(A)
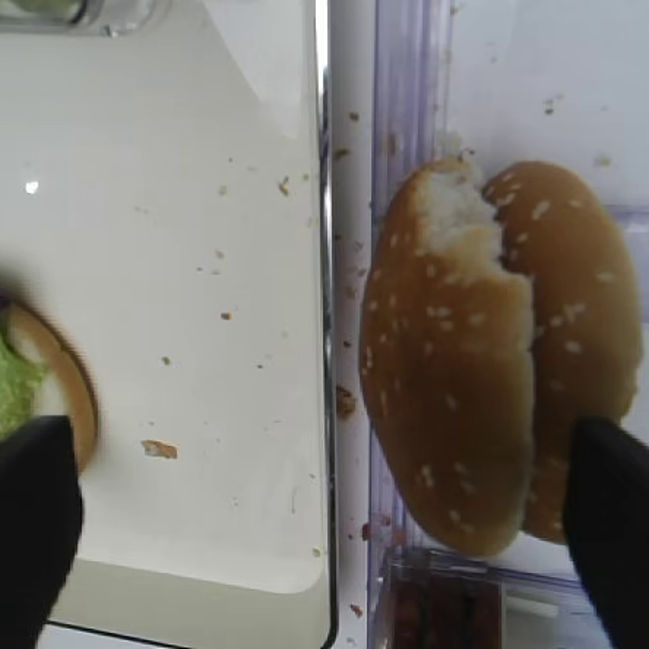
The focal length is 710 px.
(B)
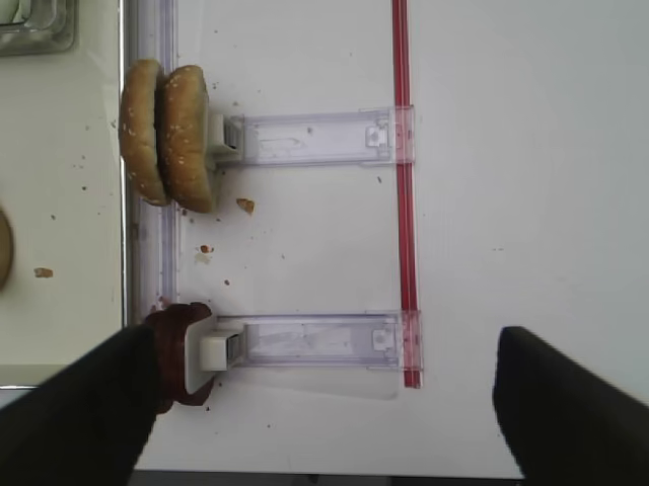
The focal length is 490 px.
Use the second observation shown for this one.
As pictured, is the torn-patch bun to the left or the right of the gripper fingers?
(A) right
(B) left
(B) left
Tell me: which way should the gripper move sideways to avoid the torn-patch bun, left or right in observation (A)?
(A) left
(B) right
(A) left
